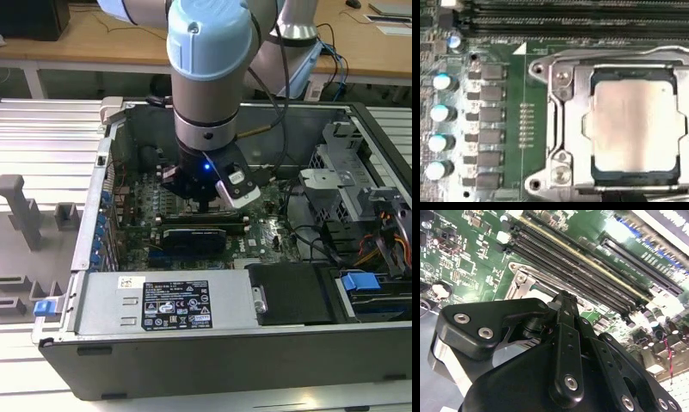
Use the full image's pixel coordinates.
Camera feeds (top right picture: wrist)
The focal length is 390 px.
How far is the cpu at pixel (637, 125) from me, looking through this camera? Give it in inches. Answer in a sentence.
The estimated depth of the cpu at pixel (637, 125) from the camera is 7.3 in.
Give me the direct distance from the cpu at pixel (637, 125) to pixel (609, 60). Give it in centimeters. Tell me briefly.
Straight-line distance, the cpu at pixel (637, 125) to pixel (609, 60): 3.5 cm.
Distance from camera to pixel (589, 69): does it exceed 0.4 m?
no
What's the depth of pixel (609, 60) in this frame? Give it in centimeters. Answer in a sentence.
From the lens, pixel (609, 60) is about 19.2 cm away.
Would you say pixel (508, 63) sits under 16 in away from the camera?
yes
